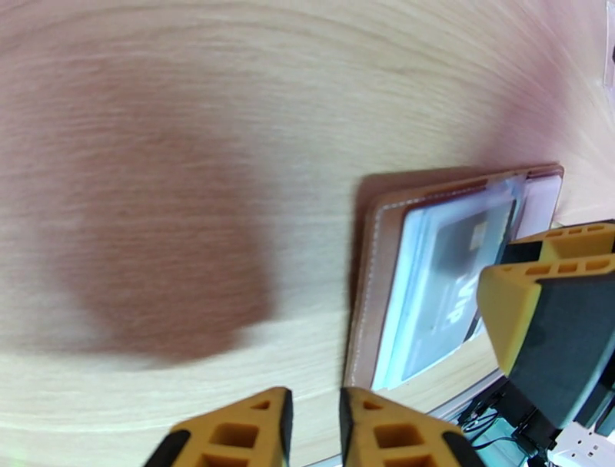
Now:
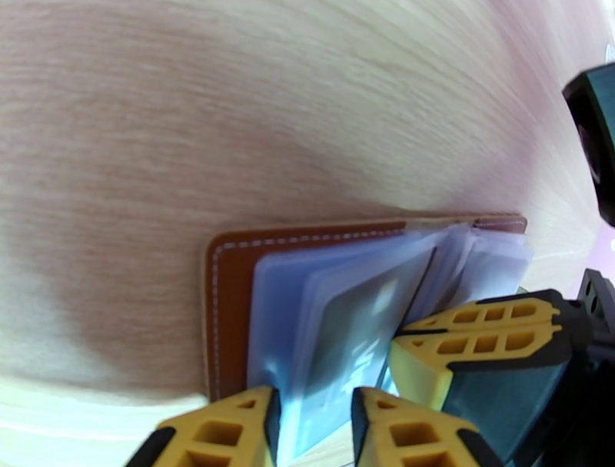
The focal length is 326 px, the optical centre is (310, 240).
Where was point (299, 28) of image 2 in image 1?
[326, 52]
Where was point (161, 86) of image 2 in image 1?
[219, 120]
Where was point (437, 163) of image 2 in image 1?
[457, 145]
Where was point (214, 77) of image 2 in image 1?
[263, 106]
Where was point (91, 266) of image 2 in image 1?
[175, 273]
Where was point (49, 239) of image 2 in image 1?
[135, 257]
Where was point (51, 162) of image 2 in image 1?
[130, 194]
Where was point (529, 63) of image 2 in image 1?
[531, 38]
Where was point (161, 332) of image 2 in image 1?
[238, 319]
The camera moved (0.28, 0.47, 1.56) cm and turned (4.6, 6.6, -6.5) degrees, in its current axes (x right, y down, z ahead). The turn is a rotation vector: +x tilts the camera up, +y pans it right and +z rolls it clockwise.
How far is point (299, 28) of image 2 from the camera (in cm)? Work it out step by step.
Same point in image 1: (326, 52)
Lens distortion: too large to triangulate
Depth ≈ 5.5 cm
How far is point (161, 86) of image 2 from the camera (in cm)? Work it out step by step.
Same point in image 1: (219, 120)
Lens distortion: too large to triangulate
Depth ≈ 5.0 cm
